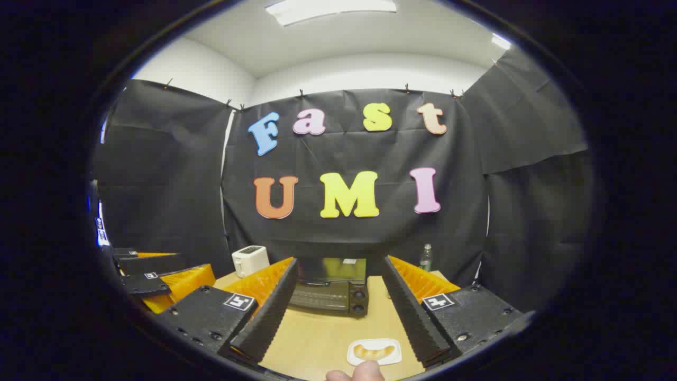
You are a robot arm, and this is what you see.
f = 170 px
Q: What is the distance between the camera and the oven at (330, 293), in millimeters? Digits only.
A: 454
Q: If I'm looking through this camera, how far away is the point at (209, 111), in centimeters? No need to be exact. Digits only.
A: 73
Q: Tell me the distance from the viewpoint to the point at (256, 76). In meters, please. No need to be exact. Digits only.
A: 1.59
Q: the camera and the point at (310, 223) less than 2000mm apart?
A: yes
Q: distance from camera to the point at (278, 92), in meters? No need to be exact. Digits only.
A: 1.51
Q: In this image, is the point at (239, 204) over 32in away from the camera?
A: yes
